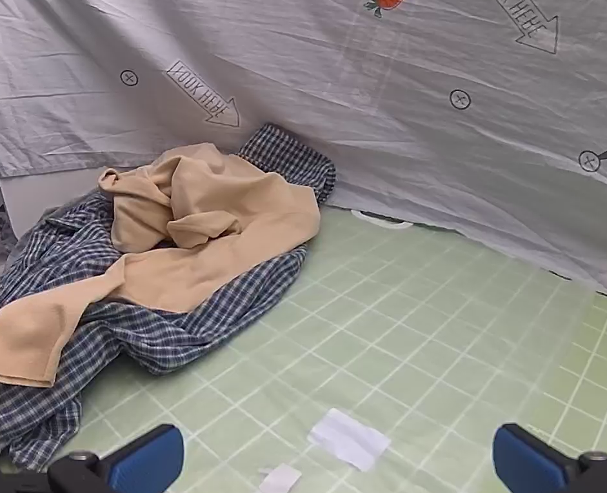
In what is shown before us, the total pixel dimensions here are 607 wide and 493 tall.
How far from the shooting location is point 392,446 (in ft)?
1.133

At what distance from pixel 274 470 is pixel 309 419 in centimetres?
5.8

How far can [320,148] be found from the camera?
2.438 ft

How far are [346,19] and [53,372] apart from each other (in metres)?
0.591

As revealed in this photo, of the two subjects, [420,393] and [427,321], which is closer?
[420,393]

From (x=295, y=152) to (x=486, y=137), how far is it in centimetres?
29.3

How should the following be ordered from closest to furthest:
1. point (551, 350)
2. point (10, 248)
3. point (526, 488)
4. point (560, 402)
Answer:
point (526, 488), point (560, 402), point (551, 350), point (10, 248)

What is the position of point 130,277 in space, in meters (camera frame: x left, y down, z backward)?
(0.190, 0.030, -0.506)

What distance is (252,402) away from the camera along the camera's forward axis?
0.392 meters

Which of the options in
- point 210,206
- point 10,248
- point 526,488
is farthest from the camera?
point 10,248

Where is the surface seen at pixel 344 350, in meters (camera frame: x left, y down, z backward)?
(-0.038, 0.099, -0.451)

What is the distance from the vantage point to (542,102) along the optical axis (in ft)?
1.745

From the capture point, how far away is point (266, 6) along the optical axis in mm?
670

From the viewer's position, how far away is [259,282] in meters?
0.514

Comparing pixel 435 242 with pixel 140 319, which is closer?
pixel 140 319

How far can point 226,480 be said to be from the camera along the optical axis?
322 mm

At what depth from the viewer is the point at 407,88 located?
2.121ft

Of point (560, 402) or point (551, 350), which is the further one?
point (551, 350)

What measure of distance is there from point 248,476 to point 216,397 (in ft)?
0.292

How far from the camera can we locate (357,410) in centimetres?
38.2

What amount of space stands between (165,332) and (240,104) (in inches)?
17.15

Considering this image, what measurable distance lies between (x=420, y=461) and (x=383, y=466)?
0.030 metres

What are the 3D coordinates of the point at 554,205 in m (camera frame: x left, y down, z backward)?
(-0.323, -0.061, -0.567)
